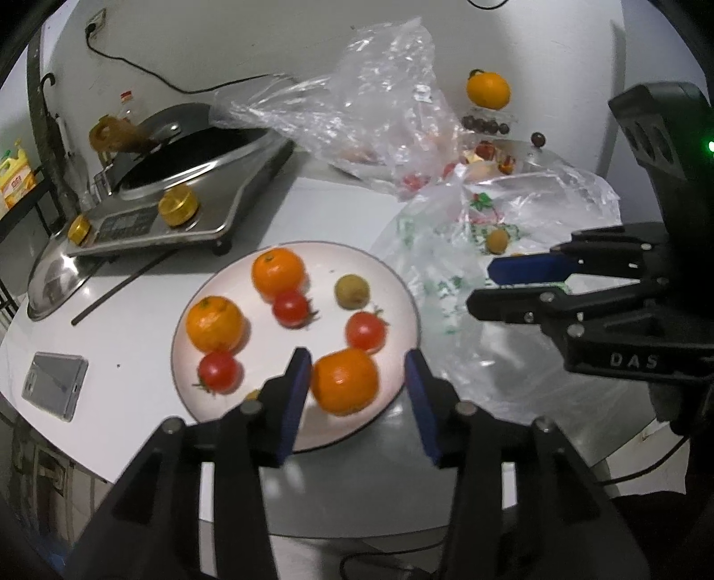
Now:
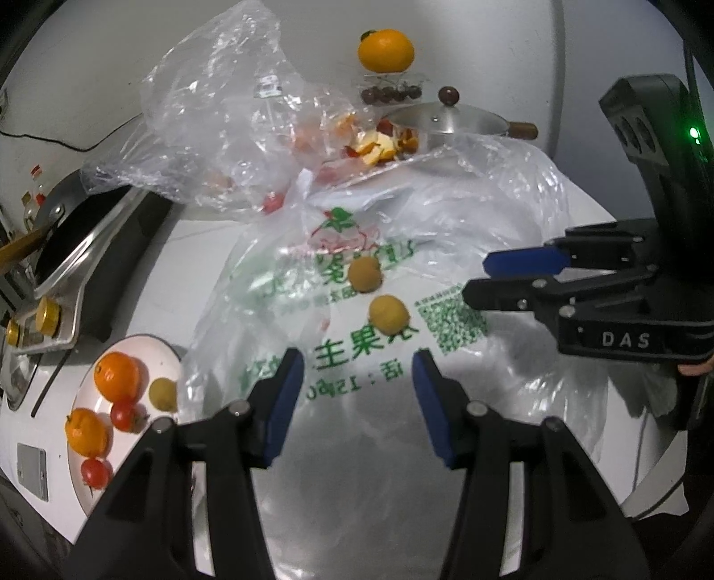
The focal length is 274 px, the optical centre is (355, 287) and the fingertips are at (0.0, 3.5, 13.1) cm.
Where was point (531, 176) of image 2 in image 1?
[597, 196]
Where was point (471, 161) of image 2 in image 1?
[563, 181]
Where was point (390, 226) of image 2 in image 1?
[513, 214]
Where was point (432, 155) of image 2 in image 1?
[544, 177]
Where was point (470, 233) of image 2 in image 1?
[557, 230]
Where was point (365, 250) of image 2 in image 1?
[497, 226]
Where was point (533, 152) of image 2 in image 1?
[599, 180]
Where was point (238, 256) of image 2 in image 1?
[412, 209]
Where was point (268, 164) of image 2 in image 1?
[414, 152]
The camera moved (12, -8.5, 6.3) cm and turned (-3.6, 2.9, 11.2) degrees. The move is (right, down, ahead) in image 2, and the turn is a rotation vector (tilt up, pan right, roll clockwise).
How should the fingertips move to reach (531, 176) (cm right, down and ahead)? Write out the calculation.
In image 1: (597, 196)
Lens distortion: too large to triangulate
Depth by eye ~ 16.5 cm
Right of the camera ~ 13.5 cm
Down from the camera ~ -8.5 cm
From the fingertips = (right, down, depth) - fingertips = (13.5, -8.5, 16.5) - (0.0, 3.5, 13.1) = (13.5, -12.0, 3.4) cm
Between the fingers? no
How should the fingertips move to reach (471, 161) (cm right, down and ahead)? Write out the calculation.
In image 1: (563, 181)
Lens distortion: too large to triangulate
Depth by eye ~ 17.6 cm
Right of the camera ~ 8.7 cm
Down from the camera ~ -9.5 cm
From the fingertips = (right, down, depth) - fingertips = (8.7, -9.5, 17.6) - (0.0, 3.5, 13.1) = (8.7, -13.0, 4.5) cm
Between the fingers? no
